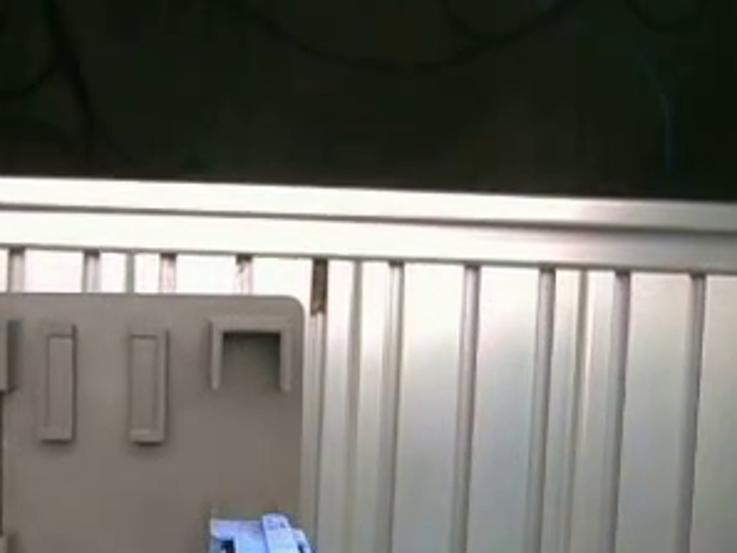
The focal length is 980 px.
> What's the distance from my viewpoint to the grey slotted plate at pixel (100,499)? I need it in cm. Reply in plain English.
The estimated depth of the grey slotted plate at pixel (100,499) from the camera is 49 centimetres.
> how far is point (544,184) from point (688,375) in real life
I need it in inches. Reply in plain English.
In the real scene, point (688,375) and point (544,184) are separated by 35 inches, point to point.
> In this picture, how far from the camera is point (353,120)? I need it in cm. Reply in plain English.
Measured from the camera, point (353,120) is 138 centimetres away.
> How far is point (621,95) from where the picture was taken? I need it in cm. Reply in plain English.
Looking through the camera, point (621,95) is about 144 centimetres away.
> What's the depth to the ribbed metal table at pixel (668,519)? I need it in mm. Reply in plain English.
The range from the camera to the ribbed metal table at pixel (668,519) is 540 millimetres.
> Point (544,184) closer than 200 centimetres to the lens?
yes
